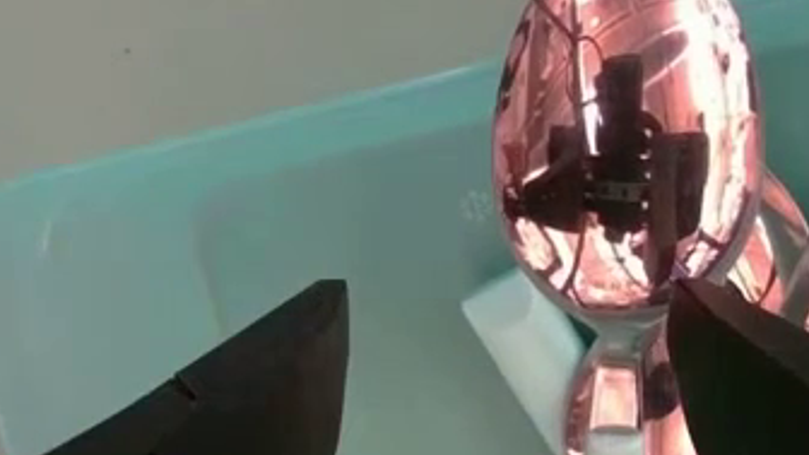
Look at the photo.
The straight-line distance between the gripper tips and the teal-handled spoon at <624, 143> is three centimetres.
